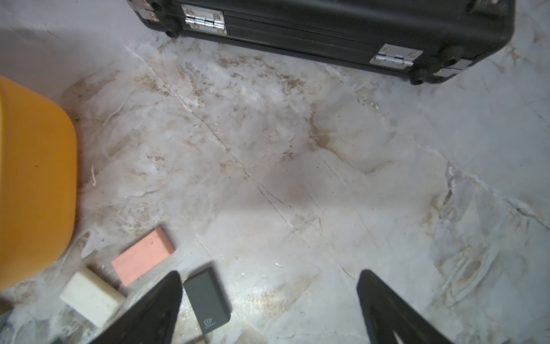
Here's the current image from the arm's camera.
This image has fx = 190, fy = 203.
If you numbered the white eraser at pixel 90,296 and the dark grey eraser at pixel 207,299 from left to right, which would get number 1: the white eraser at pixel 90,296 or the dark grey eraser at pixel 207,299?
the white eraser
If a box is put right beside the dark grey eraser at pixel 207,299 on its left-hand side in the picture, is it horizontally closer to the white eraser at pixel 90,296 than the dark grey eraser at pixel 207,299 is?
yes
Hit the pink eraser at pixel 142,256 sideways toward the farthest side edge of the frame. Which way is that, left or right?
right
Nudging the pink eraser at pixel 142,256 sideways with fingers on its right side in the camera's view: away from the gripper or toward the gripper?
away from the gripper
